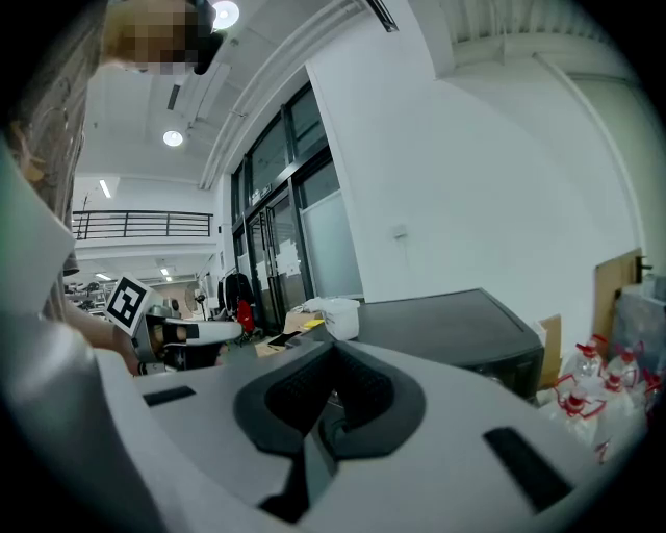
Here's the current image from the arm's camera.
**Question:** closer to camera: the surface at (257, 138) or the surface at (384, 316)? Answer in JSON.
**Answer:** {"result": "surface at (384, 316)"}

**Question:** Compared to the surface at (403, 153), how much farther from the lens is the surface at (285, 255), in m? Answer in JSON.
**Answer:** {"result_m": 1.42}

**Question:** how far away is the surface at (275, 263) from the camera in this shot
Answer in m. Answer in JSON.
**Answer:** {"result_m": 2.53}

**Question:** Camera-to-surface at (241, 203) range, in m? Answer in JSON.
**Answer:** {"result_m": 3.41}

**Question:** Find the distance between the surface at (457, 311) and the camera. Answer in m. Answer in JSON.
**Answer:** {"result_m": 0.37}

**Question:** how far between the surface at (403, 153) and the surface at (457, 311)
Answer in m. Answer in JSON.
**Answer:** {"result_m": 1.10}

